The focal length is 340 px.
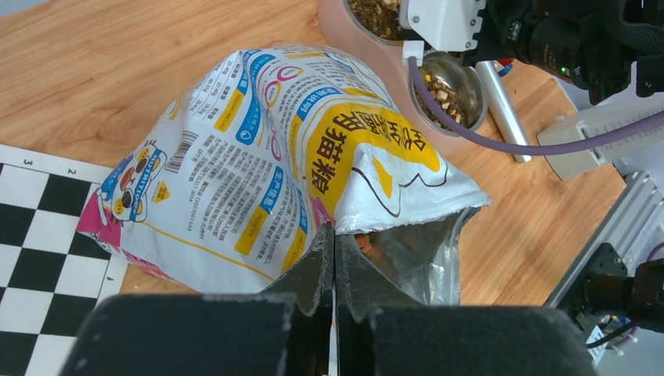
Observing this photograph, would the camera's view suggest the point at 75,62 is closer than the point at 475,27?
No

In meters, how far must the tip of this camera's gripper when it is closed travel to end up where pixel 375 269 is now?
0.055

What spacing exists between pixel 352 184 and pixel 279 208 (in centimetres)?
7.3

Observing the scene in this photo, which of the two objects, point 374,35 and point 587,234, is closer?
point 374,35

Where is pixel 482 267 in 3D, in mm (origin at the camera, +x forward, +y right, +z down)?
(504, 216, 114)

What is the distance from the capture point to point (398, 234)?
0.198m

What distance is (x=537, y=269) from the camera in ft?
1.774

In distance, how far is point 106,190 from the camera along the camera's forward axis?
29.6 cm

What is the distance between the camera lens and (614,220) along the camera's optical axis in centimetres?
62.7

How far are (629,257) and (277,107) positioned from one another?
73.8 centimetres

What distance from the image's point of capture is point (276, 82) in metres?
0.213

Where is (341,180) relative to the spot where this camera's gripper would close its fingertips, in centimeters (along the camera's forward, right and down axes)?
(0.5, 0.3, -2.2)

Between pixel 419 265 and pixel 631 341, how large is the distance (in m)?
0.633

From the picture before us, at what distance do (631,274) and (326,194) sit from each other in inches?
28.77

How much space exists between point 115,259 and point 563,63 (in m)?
0.437

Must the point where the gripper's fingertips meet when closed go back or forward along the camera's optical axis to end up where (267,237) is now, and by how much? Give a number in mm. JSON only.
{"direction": "forward", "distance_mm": 59}

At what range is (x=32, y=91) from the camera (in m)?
0.345

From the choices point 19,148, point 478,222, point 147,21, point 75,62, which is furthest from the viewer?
point 478,222

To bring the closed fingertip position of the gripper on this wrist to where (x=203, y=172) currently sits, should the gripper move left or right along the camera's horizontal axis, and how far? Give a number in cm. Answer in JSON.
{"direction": "left", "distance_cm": 9.0}

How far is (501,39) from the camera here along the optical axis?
30.2cm

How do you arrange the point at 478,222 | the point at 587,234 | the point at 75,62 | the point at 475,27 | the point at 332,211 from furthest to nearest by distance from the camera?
the point at 587,234, the point at 478,222, the point at 75,62, the point at 475,27, the point at 332,211

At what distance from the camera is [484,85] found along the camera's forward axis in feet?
1.664

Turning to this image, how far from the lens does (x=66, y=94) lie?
35.5cm

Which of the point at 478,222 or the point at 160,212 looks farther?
the point at 478,222

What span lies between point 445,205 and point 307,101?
0.314 feet

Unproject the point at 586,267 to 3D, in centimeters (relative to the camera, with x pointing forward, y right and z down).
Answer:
(57.1, 42.2, 12.9)

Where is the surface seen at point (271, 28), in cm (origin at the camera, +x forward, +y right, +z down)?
(45.2, -9.0, -21.8)
